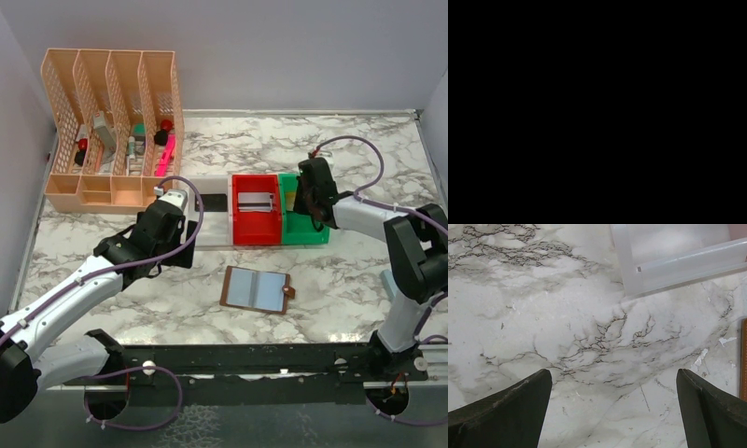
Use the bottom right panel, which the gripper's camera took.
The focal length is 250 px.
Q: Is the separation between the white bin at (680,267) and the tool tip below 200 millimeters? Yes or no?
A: Yes
